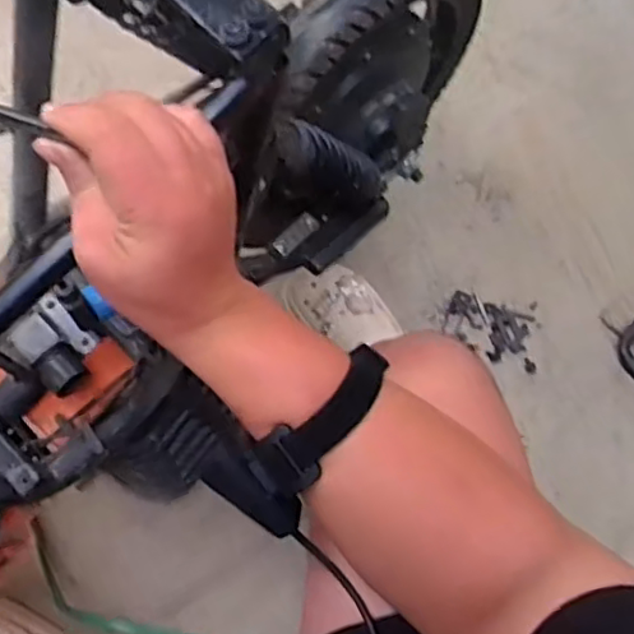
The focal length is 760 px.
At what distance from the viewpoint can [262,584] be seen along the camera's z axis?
0.964 meters

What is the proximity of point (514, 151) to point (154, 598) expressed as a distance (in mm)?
796

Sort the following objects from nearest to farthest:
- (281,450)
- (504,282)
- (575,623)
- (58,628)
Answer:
1. (575,623)
2. (281,450)
3. (58,628)
4. (504,282)

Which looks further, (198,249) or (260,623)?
(260,623)

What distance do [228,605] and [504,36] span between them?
0.878 m

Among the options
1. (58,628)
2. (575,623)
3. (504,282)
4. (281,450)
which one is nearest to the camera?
(575,623)

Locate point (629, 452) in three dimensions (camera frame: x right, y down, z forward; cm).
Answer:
(40.2, 17.5, 97.8)

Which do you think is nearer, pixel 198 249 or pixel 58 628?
pixel 198 249

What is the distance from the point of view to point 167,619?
960 millimetres

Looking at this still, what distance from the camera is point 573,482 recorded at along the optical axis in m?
0.981

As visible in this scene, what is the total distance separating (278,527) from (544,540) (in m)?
0.153

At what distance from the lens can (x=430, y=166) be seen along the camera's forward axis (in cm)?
110.2

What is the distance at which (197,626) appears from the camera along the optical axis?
95.8 cm

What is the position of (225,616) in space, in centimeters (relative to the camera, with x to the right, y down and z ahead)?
(-11.9, 38.7, 96.0)

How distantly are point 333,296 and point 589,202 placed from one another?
1.287ft

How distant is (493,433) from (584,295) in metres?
0.629

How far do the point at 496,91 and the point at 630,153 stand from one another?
0.717ft

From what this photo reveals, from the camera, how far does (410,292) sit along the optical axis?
3.431 feet

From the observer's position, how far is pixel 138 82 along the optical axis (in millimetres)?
1156

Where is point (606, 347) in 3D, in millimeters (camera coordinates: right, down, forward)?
(391, 42, 1030)

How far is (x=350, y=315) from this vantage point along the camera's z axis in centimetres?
96.6

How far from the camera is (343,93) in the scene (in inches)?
29.34

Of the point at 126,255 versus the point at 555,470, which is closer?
the point at 126,255
